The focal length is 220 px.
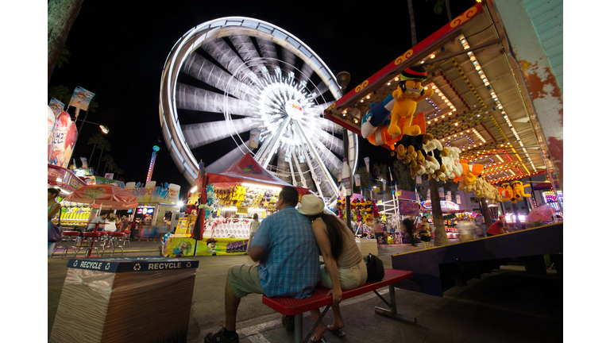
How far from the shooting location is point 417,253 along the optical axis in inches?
92.7

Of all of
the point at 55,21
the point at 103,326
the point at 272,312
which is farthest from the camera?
the point at 55,21

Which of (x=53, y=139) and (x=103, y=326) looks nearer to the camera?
(x=103, y=326)

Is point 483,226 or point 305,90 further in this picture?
point 305,90

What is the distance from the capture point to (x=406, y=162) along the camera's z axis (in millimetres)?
3451

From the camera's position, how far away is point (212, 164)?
11773 mm

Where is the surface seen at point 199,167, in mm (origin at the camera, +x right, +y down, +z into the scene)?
(-3781, -157, 8023)

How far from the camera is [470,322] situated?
6.48 feet

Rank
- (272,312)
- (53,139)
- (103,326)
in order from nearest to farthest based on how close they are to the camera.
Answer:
(103,326) → (272,312) → (53,139)

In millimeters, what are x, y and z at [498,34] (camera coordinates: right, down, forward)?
(2042, -1446, 2357)

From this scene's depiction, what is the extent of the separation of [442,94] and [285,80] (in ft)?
38.7

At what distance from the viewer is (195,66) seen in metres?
10.1

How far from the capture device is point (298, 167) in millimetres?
15438

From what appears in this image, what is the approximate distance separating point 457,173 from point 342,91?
3.56m

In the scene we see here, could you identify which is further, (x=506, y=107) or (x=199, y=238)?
(x=199, y=238)

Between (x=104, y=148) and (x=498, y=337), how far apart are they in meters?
40.9

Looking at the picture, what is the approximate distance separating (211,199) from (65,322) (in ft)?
19.2

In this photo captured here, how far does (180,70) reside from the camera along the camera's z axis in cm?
943

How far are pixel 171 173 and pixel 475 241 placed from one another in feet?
153

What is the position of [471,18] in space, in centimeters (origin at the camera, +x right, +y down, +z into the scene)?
(167, -153, 224)

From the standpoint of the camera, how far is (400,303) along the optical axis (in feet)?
8.37

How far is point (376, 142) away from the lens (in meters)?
3.47

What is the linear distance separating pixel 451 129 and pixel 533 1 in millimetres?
3832
